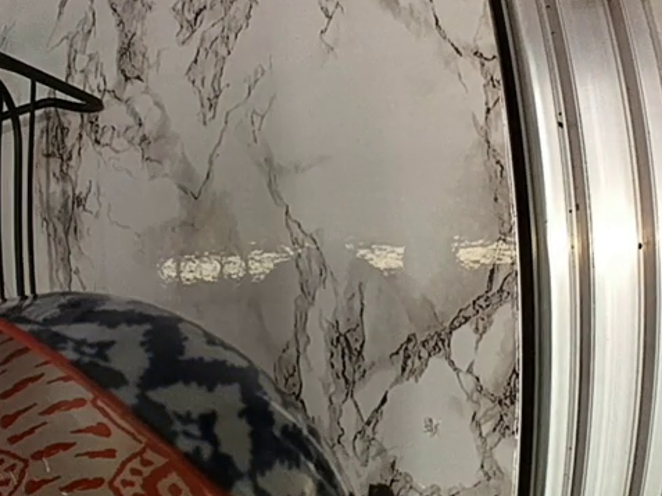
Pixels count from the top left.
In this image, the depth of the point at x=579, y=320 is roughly 0.159 m.
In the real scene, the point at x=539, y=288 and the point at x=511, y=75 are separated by 0.081 m, point to point.
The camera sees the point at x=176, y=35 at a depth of 0.190 m.
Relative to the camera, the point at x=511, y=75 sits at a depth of 0.162 m.
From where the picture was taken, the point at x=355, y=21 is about 0.173 m away.
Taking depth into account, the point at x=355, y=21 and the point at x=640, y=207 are 0.134 m apart.
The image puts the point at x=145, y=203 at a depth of 0.195 m.
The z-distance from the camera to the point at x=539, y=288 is 0.162 m.
